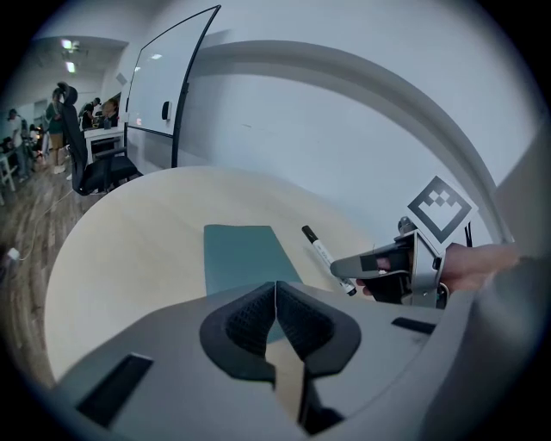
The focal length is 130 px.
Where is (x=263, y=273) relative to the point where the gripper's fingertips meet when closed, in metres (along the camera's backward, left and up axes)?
(-0.103, 0.030, -0.039)

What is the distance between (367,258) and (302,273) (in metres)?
0.135

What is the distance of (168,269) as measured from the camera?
0.162 m

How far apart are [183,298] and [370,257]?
0.249 metres

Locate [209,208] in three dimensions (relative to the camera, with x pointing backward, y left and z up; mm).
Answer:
(-319, 173, 29)

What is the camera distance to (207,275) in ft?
0.581

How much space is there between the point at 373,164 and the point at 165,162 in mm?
1890

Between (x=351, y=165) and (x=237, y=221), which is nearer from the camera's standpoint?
(x=237, y=221)

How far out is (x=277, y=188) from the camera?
0.619 m

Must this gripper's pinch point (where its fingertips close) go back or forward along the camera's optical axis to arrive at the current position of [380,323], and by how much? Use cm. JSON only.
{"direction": "back", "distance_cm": 6.8}

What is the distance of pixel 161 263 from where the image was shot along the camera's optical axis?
0.537 ft

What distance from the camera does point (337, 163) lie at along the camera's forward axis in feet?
2.139

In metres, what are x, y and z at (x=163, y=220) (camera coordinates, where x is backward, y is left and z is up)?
(-0.230, 0.243, -0.002)

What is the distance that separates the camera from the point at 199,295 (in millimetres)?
151

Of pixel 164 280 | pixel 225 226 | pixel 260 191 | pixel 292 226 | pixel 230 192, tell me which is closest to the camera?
pixel 164 280

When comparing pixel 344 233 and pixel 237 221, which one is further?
pixel 344 233

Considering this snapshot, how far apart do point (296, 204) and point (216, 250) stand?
1.248 ft

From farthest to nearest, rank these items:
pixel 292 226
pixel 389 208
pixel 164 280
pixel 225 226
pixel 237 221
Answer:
pixel 389 208 → pixel 292 226 → pixel 237 221 → pixel 225 226 → pixel 164 280

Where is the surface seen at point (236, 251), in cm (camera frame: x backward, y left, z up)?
(-23.4, 7.3, -5.8)

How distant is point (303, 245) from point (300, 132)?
66.0 cm

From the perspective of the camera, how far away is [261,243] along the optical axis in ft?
0.891

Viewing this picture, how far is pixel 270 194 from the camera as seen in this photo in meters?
0.530

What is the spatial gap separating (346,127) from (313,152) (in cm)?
23.0

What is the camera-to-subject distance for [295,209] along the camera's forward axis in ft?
1.571

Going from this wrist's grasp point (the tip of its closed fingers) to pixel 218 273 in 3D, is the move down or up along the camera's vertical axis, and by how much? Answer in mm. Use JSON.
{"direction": "down", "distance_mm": 31}

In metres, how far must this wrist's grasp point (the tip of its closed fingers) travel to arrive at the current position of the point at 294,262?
0.161
